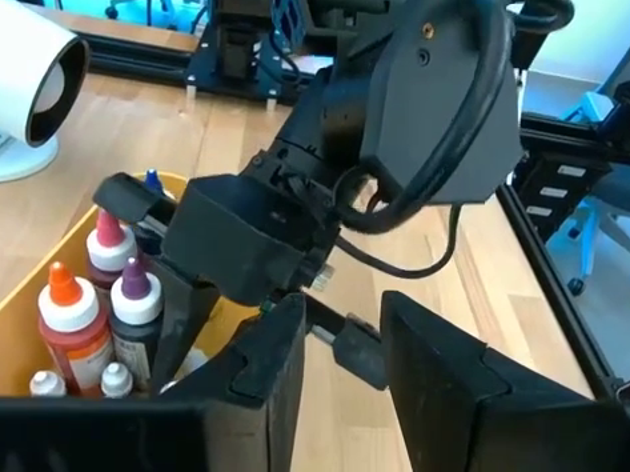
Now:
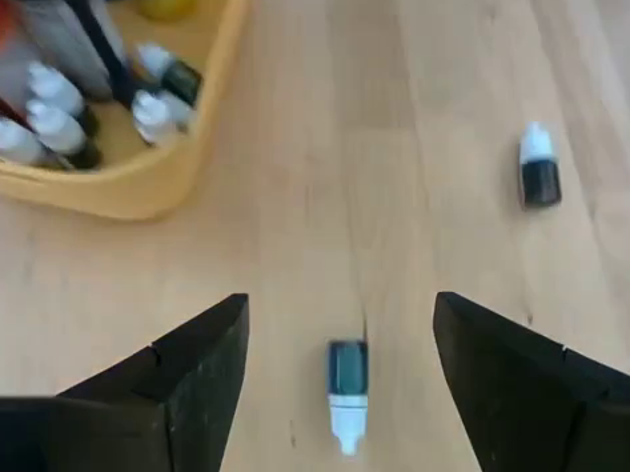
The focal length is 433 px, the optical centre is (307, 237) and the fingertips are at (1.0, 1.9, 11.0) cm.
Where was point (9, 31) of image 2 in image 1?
[106, 346]
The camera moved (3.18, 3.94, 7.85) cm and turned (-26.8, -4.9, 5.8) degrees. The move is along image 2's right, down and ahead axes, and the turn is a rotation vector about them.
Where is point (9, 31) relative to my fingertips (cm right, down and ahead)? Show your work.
Match in image 1: (106, 346)
Lens distortion: small
With the camera's turn undone = (106, 346) rotated by (26.8, 4.9, -5.8) degrees = (154, 157)
Disparity in x = 154 − 9 = 145 px
Pixels from centre = 154 − 307 = -153 px
Depth = (focal length × move right − pixels from centre × move ahead) ÷ disparity = (433 × 3.18 − (-153) × 7.85) ÷ 145 = (1376.94 − (-1201.05)) ÷ 145 = 2577.99 ÷ 145 = 17.8 cm
Right of the camera ≈ -12.4 cm
Down from the camera ≈ -8.6 cm
Offset = (right, down, depth) − fingertips = (-12.4, -8.6, 17.8) − (1.0, 1.9, 11.0) = (-13.4, -10.5, 6.8) cm
Is that point where the fingertips would close? no
